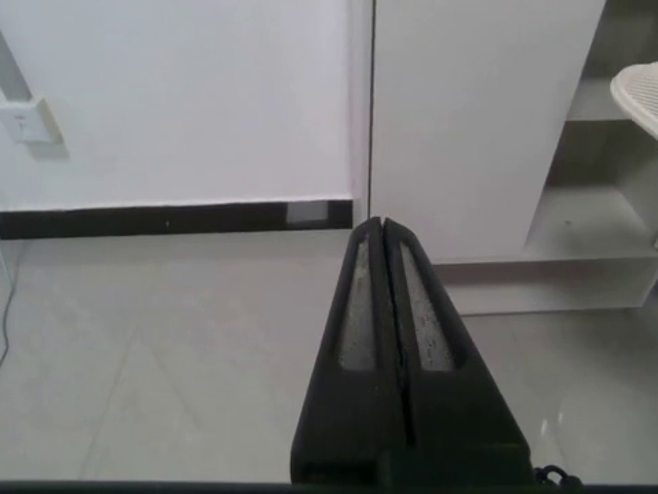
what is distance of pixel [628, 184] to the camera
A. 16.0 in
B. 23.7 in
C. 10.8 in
B.

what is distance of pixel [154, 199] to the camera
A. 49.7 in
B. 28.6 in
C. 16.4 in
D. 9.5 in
B.

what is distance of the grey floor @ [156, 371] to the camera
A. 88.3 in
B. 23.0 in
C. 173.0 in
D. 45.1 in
B.

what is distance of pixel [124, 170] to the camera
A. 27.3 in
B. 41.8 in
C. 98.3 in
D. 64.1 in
A.

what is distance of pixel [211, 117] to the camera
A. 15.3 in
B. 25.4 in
B.

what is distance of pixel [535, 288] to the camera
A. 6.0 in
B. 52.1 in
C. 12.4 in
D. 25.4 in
D.

